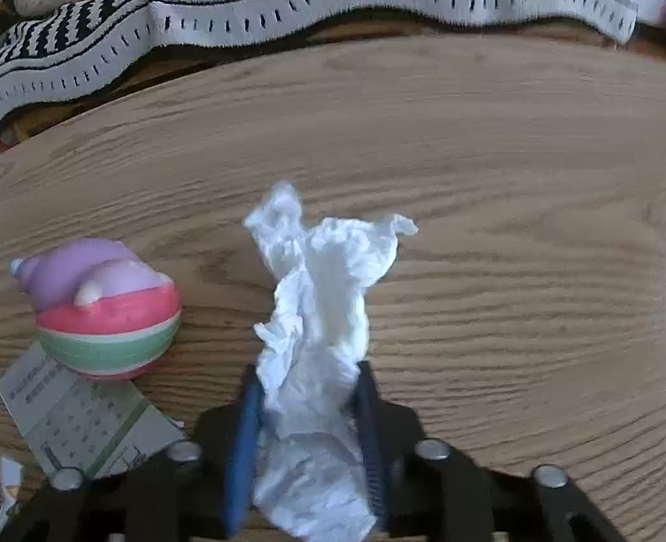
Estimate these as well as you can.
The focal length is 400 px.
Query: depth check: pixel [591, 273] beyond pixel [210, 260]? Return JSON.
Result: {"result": false}
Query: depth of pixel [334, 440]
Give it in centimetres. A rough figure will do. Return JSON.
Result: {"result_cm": 11}
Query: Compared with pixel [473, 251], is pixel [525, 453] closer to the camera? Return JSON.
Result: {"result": true}
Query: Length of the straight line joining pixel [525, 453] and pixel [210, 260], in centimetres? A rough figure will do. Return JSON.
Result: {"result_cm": 15}
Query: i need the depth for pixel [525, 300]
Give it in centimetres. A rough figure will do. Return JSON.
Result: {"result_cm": 14}
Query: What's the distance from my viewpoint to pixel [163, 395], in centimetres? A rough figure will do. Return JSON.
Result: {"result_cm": 14}
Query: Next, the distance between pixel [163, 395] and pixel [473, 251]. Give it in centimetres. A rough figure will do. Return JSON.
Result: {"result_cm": 14}
